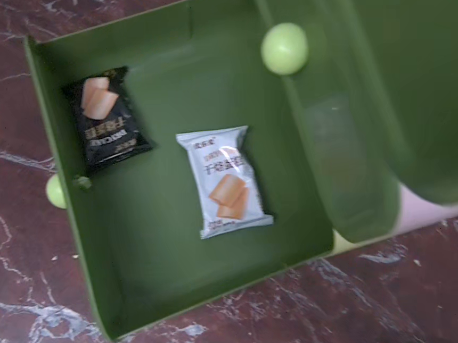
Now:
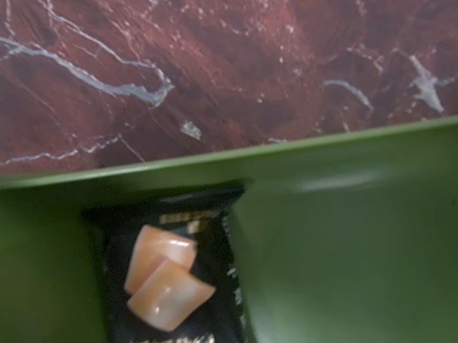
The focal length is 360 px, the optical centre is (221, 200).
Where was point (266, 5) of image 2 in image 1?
[114, 14]
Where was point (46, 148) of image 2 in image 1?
[23, 71]
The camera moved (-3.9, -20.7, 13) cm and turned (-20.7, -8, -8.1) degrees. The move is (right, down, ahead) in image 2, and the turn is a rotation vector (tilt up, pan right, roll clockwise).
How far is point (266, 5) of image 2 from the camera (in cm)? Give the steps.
Same point in image 1: (114, 14)
Lens distortion: small, but non-square pixels can throw off triangulation
Depth by eye: about 12.1 cm
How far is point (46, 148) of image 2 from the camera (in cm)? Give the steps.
Same point in image 1: (23, 71)
Lens distortion: small, but non-square pixels can throw off triangulation
Depth by eye: about 13.2 cm
